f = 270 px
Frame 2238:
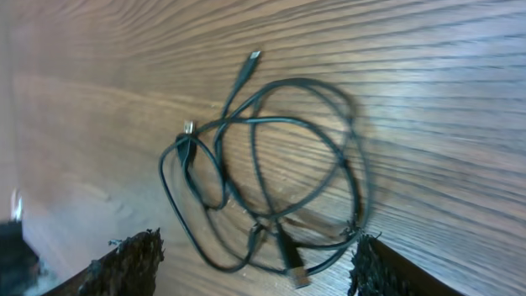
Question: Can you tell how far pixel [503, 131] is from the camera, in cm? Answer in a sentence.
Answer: Seen from the camera, pixel [503, 131] lies at a depth of 14.6 centimetres.

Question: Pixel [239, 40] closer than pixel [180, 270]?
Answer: yes

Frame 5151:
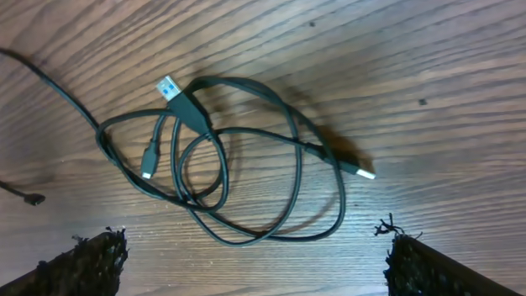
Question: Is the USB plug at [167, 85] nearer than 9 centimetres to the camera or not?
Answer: no

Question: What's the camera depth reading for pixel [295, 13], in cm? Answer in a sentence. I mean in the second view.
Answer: Pixel [295, 13] sits 16.7 centimetres from the camera.

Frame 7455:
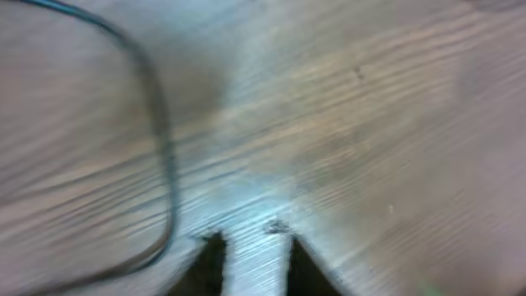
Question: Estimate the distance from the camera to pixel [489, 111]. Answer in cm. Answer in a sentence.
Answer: The camera's distance to pixel [489, 111] comes out to 23.5 centimetres.

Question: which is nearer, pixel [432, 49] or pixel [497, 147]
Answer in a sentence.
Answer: Of pixel [432, 49] and pixel [497, 147], the shallower in depth is pixel [432, 49].

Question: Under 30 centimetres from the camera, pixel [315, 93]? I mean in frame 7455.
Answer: yes

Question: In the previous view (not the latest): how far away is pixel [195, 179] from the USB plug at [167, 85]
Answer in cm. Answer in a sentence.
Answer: Pixel [195, 179] lies at a distance from the USB plug at [167, 85] of about 9.5 centimetres.

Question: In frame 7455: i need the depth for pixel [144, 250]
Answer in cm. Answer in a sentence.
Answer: The distance from the camera to pixel [144, 250] is 18.4 centimetres.

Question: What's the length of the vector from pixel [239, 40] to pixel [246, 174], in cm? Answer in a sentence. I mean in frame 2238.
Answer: A straight line from pixel [239, 40] to pixel [246, 174] would be 12.0 centimetres long.

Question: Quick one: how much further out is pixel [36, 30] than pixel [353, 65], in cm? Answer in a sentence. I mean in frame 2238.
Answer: Compared with pixel [353, 65], pixel [36, 30] is farther from the lens by 33.0 centimetres.

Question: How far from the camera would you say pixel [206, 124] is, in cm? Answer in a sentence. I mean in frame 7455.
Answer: Looking through the camera, pixel [206, 124] is about 17.0 centimetres away.

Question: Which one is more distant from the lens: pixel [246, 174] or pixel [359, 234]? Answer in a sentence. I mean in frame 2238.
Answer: Of pixel [246, 174] and pixel [359, 234], the camera is farther from pixel [246, 174].

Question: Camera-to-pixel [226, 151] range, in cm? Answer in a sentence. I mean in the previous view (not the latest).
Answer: From the lens, pixel [226, 151] is about 21.4 centimetres away.

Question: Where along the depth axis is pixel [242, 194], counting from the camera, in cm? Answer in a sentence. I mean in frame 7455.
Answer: The camera sees pixel [242, 194] at a depth of 19.2 centimetres.

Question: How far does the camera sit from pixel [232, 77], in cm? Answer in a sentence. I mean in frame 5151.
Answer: The estimated depth of pixel [232, 77] from the camera is 19.1 centimetres.

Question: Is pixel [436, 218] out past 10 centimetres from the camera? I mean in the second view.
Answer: yes

